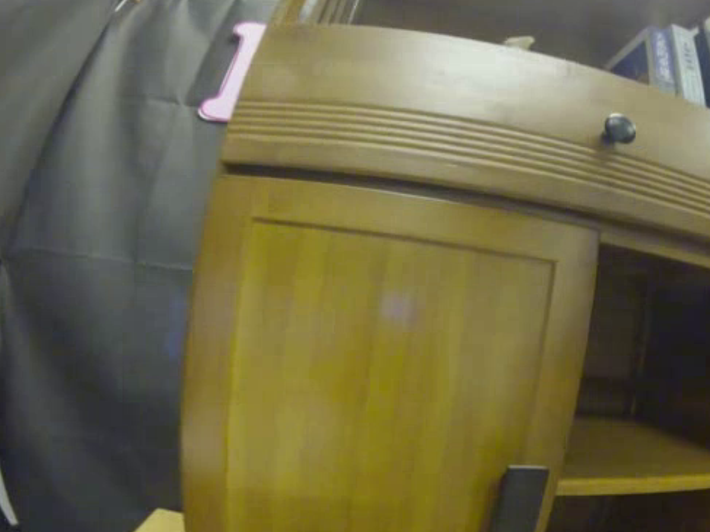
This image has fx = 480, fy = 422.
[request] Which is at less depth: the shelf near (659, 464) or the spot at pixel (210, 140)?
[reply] shelf near (659, 464)
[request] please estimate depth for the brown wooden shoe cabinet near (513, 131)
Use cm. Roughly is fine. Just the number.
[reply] 34
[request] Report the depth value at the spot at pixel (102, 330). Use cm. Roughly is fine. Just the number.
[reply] 85
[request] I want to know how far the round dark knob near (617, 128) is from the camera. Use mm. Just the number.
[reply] 316
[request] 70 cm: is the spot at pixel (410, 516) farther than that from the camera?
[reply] no
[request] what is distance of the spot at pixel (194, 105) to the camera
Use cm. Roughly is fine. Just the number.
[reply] 95
